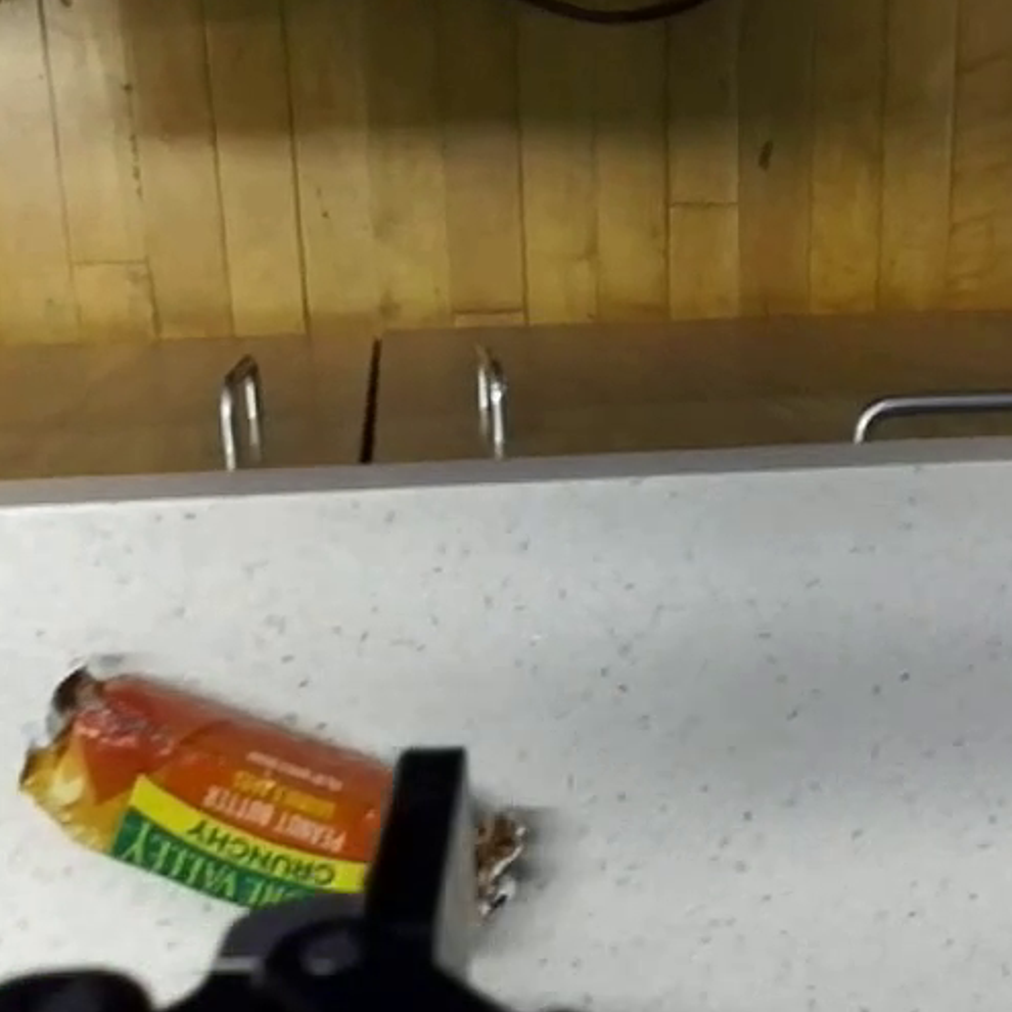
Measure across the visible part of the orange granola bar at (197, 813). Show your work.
Actual size: about 4.2 cm
Edges: (173, 880), (233, 713)
Size in the image = sqrt((233 - 173)^2 + (880 - 713)^2) = 177 px
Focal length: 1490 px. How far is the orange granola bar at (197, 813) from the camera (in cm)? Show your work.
Depth = focal length * actual size / size in the image = 1490 * 4.2 / 177 = 35.4 cm
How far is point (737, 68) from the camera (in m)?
1.178
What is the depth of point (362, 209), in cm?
117.3
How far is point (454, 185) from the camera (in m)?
1.176
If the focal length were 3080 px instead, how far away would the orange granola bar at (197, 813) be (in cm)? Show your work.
Depth = focal length * actual size / size in the image = 3080 * 4.2 / 177 = 73.1 cm
